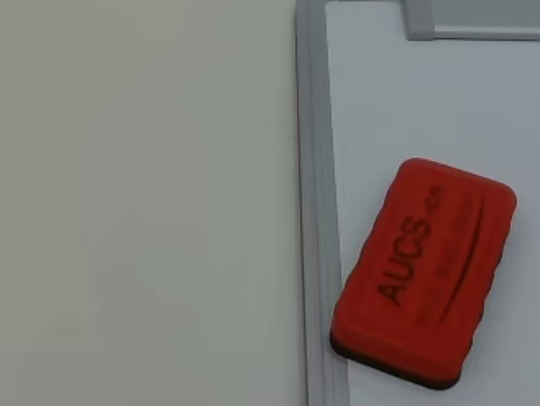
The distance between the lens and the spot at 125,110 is 53cm.
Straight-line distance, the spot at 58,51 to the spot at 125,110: 6cm.
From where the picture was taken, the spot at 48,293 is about 45cm away.
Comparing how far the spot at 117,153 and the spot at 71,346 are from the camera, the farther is the spot at 117,153.
